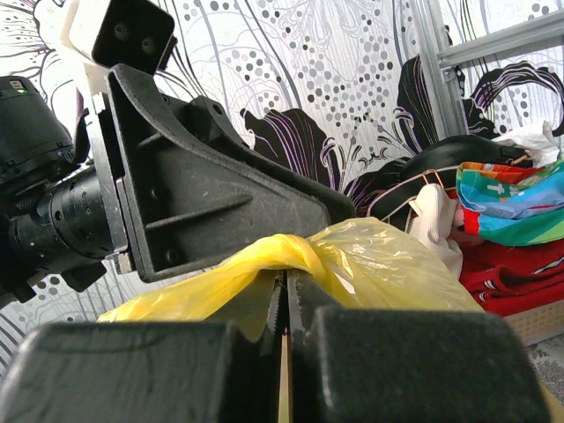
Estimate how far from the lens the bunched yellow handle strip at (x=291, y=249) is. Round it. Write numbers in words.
Twelve centimetres

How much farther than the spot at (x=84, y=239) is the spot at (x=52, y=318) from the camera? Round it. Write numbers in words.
Forty-six centimetres

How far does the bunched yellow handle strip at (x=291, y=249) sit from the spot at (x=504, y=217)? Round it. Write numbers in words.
Forty-nine centimetres

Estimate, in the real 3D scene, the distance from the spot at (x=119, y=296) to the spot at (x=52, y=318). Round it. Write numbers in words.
Thirteen centimetres

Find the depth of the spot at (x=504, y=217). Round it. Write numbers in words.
Forty-nine centimetres

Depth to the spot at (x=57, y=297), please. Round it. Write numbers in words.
Sixty-three centimetres

